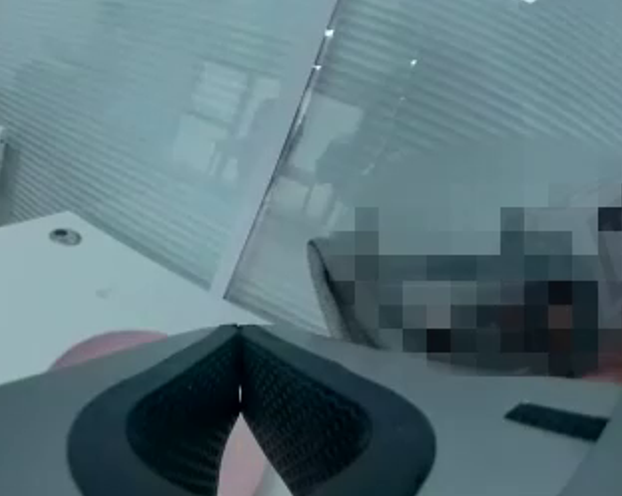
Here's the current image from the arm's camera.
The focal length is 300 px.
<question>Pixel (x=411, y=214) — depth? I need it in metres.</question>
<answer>0.506 m</answer>
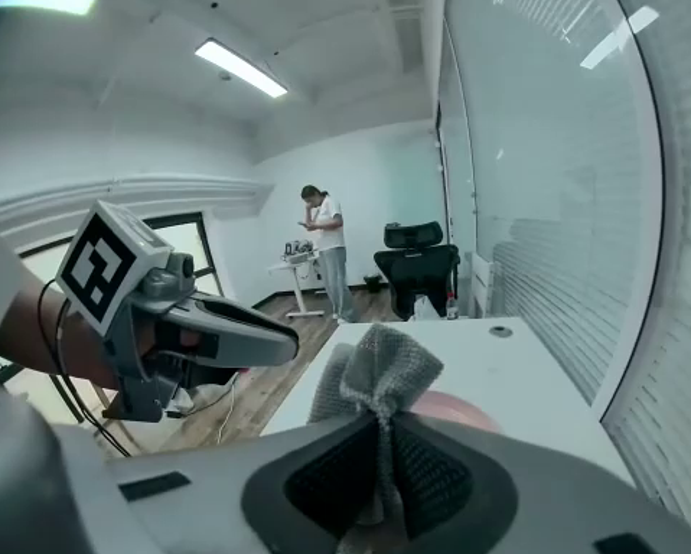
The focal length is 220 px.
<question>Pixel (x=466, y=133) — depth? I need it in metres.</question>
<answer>1.056 m</answer>
